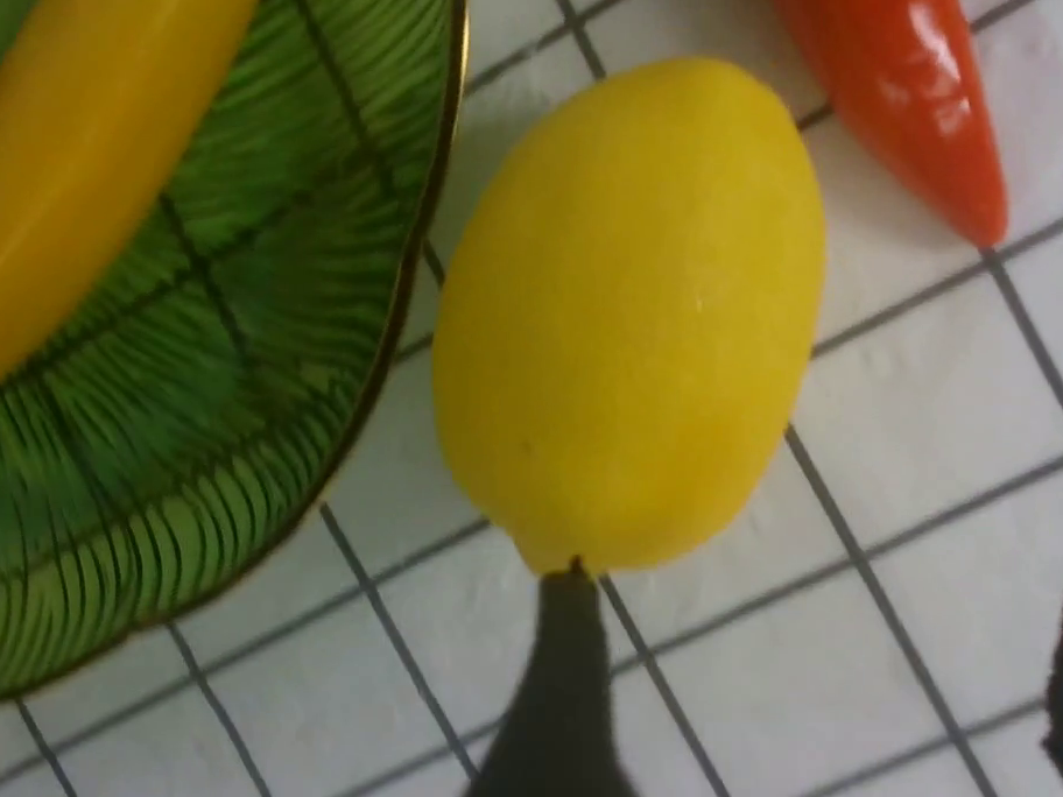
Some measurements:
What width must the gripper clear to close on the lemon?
6 centimeters

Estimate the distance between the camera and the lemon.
17 centimeters

